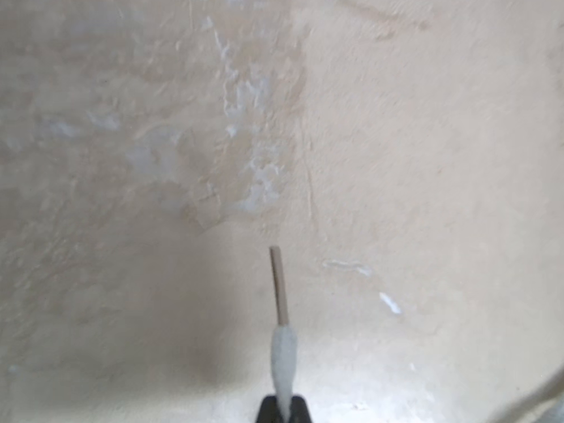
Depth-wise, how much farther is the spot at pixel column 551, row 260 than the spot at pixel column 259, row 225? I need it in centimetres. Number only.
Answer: 2.1
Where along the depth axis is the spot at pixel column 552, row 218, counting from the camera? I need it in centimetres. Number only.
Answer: 14.0
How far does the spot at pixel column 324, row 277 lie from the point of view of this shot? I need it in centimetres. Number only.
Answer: 12.5
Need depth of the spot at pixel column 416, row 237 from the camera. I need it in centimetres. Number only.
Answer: 13.0
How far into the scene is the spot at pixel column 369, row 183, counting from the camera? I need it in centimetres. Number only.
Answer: 12.7
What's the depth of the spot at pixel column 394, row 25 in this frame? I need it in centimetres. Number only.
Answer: 12.6
